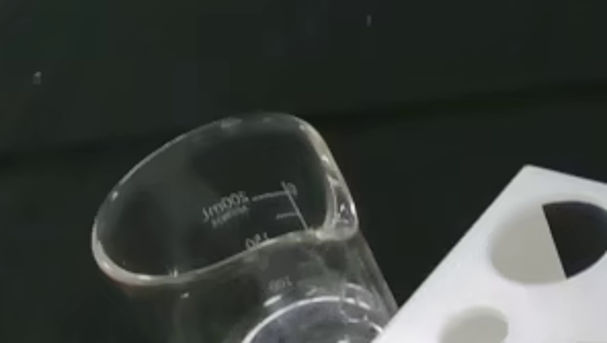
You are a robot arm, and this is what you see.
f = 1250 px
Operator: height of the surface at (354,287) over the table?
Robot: 6.6 cm
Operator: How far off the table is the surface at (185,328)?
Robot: 8.0 cm
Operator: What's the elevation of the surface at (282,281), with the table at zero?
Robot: 8.2 cm
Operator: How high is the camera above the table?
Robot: 28.4 cm
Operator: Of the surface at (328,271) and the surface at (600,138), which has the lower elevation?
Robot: the surface at (600,138)
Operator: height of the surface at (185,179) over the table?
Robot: 8.8 cm
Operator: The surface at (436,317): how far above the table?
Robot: 9.0 cm
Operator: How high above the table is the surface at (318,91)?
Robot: 0.0 cm
